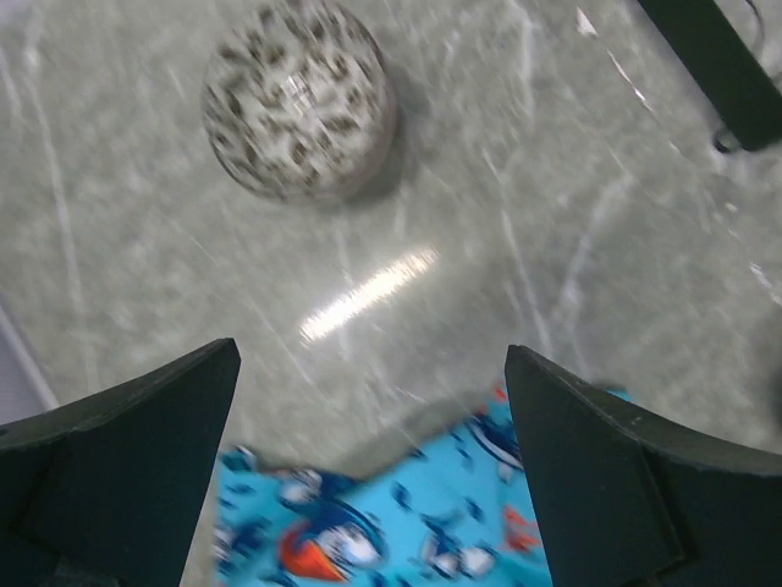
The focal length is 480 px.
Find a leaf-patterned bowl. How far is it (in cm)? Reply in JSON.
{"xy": [299, 107], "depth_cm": 32.6}
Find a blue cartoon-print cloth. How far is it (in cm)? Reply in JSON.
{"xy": [449, 516], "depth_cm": 29.9}
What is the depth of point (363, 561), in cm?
30.8
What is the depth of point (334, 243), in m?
0.362
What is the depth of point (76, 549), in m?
0.076
